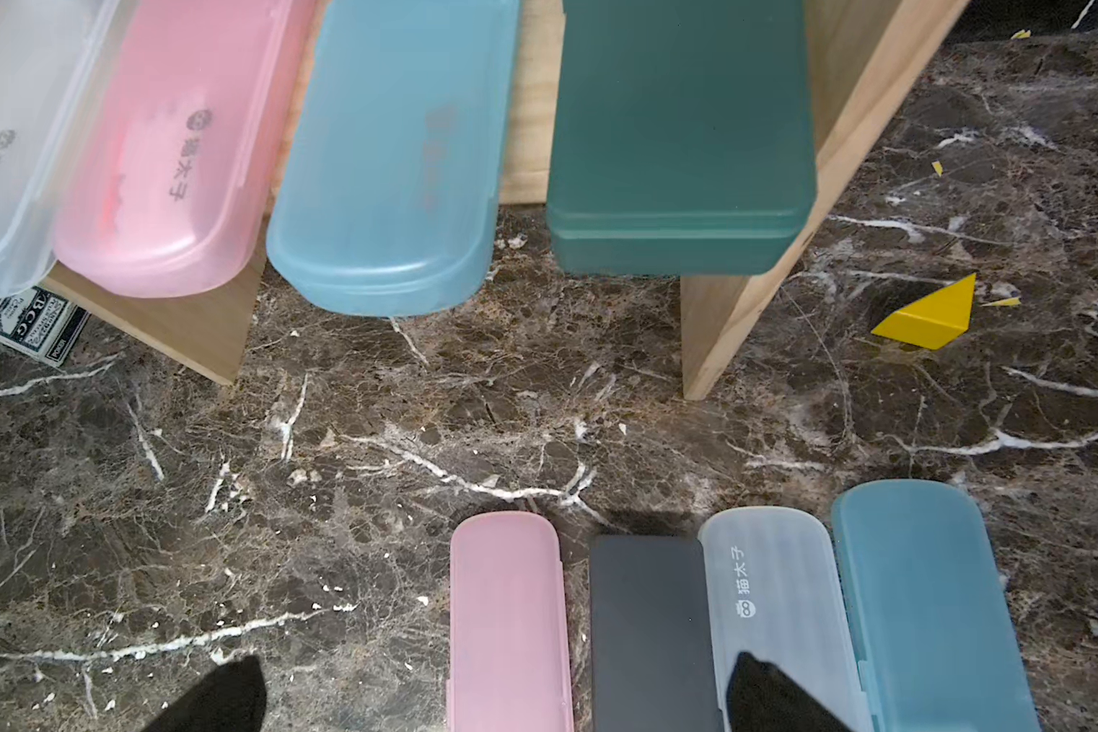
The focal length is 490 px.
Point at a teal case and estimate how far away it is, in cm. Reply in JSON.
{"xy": [680, 171], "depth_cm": 13.1}
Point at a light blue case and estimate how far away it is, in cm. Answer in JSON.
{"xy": [382, 225], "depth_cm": 15.1}
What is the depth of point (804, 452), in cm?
32.8
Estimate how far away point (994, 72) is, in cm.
38.8
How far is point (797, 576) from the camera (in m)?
0.294
